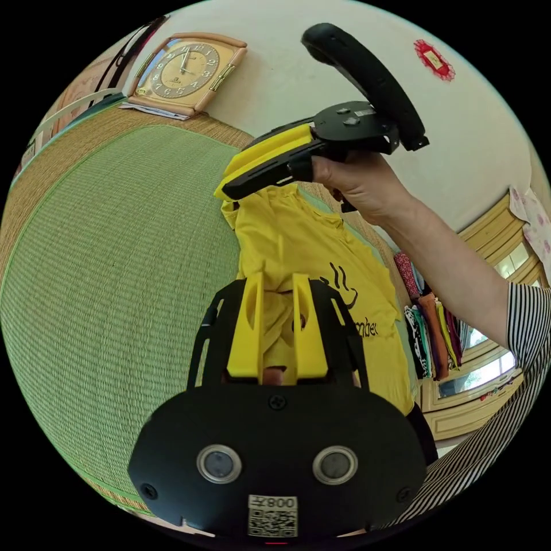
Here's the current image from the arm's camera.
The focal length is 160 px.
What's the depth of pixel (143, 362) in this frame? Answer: 13.6 centimetres
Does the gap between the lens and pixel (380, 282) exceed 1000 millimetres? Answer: no
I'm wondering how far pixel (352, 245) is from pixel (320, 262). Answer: 30.2 centimetres
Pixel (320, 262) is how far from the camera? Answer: 40.6 centimetres
